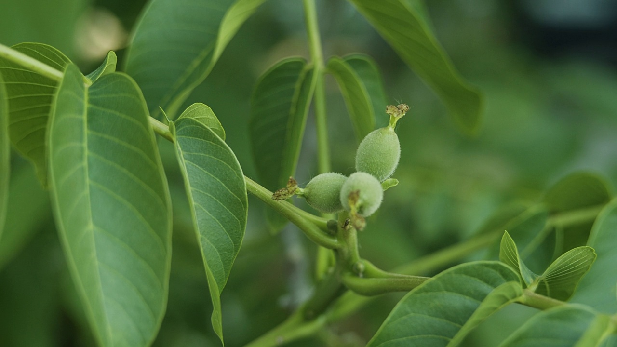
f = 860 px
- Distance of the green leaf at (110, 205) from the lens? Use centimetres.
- around 26.5 centimetres
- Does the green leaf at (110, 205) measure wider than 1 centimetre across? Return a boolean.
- true
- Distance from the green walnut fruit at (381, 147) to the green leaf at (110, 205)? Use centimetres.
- around 9.7 centimetres
